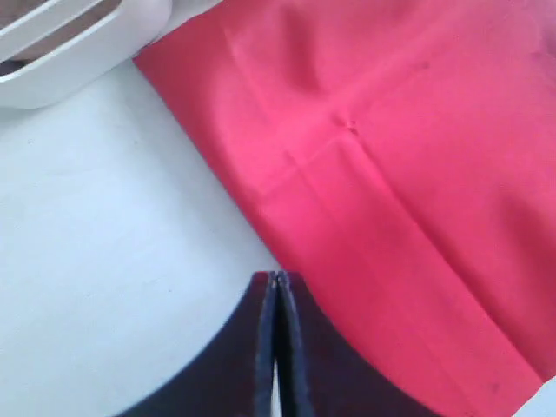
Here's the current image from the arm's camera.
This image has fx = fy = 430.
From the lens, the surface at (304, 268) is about 32.5 centimetres away.
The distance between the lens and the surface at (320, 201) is 32.8 centimetres.
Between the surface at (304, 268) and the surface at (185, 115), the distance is 14.4 centimetres.
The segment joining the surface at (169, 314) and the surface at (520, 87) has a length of 33.0 centimetres.
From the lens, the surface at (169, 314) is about 32.5 centimetres away.
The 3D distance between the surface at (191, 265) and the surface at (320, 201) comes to 11.0 centimetres.
